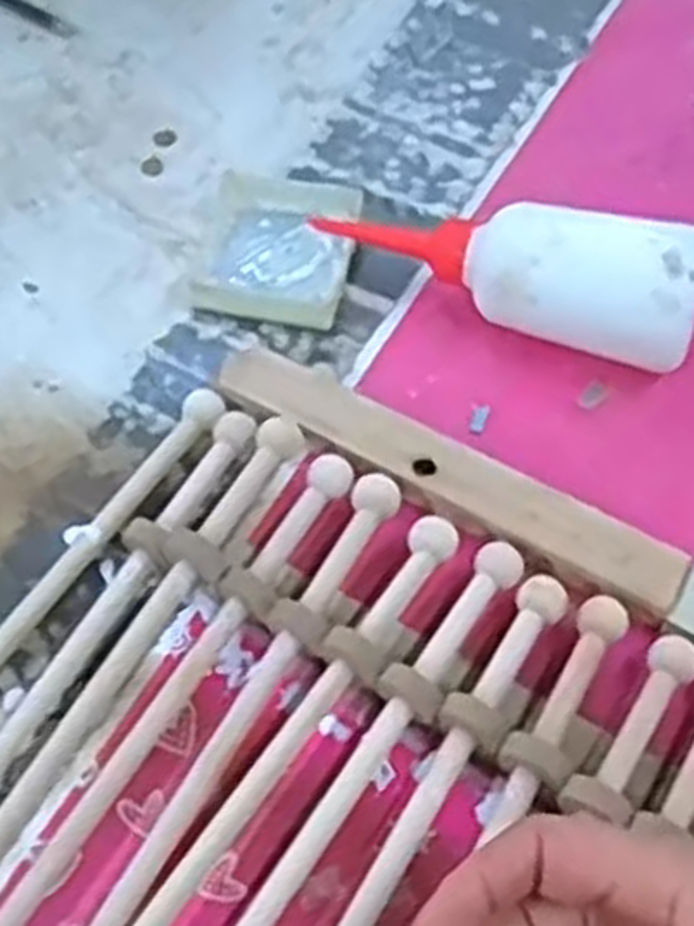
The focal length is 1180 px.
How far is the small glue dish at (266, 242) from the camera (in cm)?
57.3
